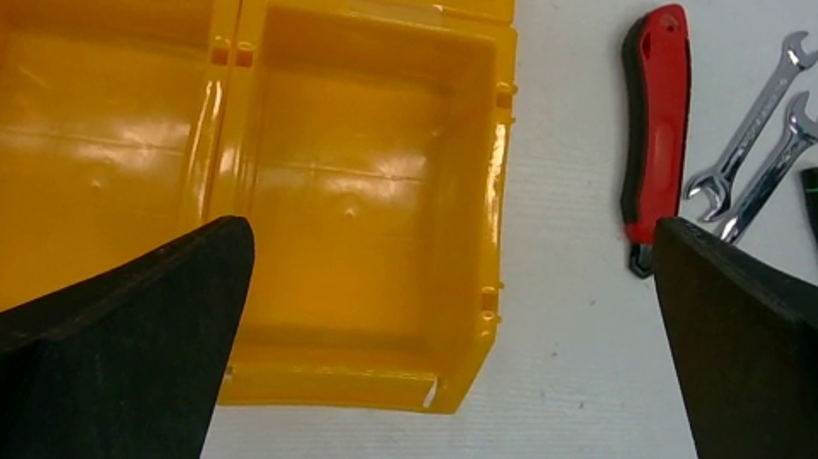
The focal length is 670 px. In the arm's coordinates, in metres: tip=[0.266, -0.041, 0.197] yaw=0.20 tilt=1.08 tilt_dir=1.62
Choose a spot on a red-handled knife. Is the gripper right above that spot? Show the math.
Red-handled knife: at (654, 45)
Going straight down, the gripper lands at: (359, 255)
Gap right in the picture ≈ 0.163 m
Gap up in the picture ≈ 0.120 m
Picture right, in the arm's axes = (cos(yaw), sin(yaw)) = (cos(0.20), sin(0.20)) = (0.980, 0.199)
Picture up, in the arm's axes = (-sin(yaw), cos(yaw)) = (-0.199, 0.980)
Move = gap right × picture right + gap up × picture up = 0.163 × (0.980, 0.199) + 0.120 × (-0.199, 0.980) = (0.136, 0.150) m
Target = tip + move = (0.266, -0.041) + (0.136, 0.150) = (0.402, 0.109) m
Length of the move = √(0.136² + 0.150²) = 0.202 m
Lined up (within 0.02 m)? 0.202 ≥ 0.02, so no
